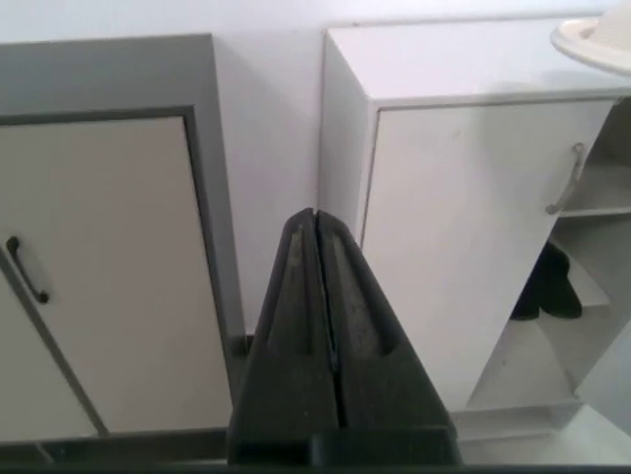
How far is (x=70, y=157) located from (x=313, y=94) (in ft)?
1.32

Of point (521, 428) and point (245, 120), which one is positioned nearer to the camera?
point (245, 120)

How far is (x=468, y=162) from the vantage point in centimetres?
47.6

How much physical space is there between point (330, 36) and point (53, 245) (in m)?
0.44

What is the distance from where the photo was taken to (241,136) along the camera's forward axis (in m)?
0.72

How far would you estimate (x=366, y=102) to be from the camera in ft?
1.40

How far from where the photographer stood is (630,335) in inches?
26.77

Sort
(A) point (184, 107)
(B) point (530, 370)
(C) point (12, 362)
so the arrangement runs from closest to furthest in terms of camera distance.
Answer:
(A) point (184, 107) < (C) point (12, 362) < (B) point (530, 370)

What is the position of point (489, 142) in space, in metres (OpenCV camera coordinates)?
(0.180, -0.098, 0.464)

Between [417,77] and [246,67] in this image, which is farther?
[246,67]

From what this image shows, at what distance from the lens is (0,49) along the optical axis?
558 mm

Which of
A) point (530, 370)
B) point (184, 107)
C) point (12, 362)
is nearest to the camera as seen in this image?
point (184, 107)

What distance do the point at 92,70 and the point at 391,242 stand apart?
407 mm

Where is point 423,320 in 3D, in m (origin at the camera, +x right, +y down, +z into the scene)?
(0.155, 0.121, 0.636)

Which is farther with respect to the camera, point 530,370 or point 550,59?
point 530,370

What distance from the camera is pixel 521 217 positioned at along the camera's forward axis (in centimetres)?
53.7

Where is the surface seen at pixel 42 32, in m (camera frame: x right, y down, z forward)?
(-0.388, -0.291, 0.583)

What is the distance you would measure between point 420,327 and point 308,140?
0.36 metres

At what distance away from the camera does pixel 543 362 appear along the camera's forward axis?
34.09 inches

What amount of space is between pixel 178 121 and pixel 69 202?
0.504 feet

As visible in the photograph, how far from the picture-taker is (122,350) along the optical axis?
0.60 metres

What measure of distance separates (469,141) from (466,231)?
0.12 meters

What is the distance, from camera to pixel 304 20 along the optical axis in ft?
2.04
